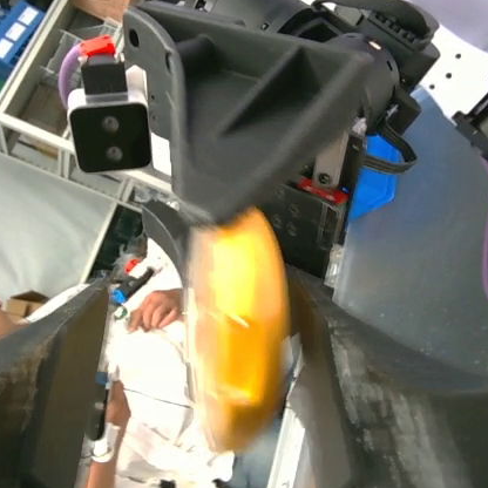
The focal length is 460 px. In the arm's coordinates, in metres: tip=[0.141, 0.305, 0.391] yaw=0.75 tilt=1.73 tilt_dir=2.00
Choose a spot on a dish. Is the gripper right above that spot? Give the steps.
Dish: pixel (242, 314)
Spot straight below the gripper: right of the picture
Gap right in the picture ≈ 0.026 m, ignoring height (the point only appears left of the landing spot because of the viewpoint)
Gap up in the picture ≈ -0.044 m
Picture right, in the arm's axes = (cos(yaw), sin(yaw)) = (cos(0.75), sin(0.75)) = (0.732, 0.682)
Picture up, in the arm's axes = (-sin(yaw), cos(yaw)) = (-0.682, 0.732)
Move = gap right * picture right + gap up * picture up = 0.026 * (0.732, 0.682) + (-0.044) * (-0.682, 0.732) = (0.049, -0.014) m
Goal = tip + move = (0.141, 0.305) + (0.049, -0.014) = (0.190, 0.291) m
Distance to move = sqrt(0.049^2 + (-0.014)^2) = 0.051 m
Lined up (within 0.02 m)? 0.051 >= 0.02, so no
